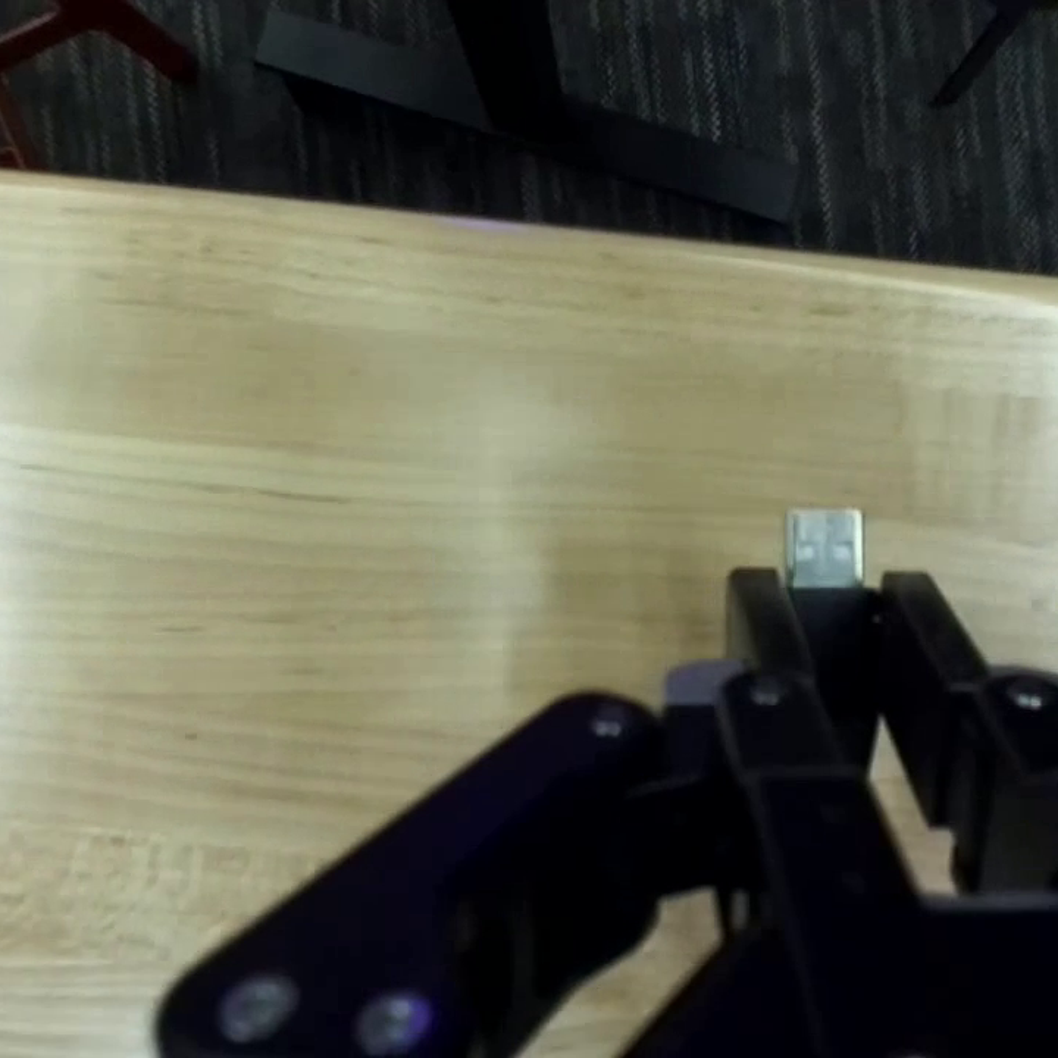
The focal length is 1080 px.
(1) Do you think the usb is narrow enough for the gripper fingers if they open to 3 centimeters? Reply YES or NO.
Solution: YES
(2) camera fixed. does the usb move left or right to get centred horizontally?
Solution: left
